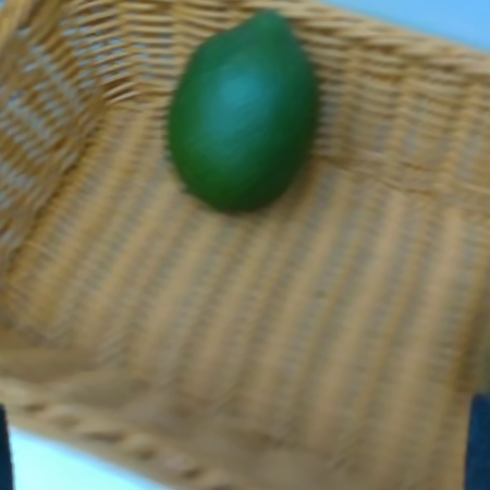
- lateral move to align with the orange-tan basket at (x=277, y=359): Right by 1.9 centimetres
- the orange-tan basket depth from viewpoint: 25.7 centimetres
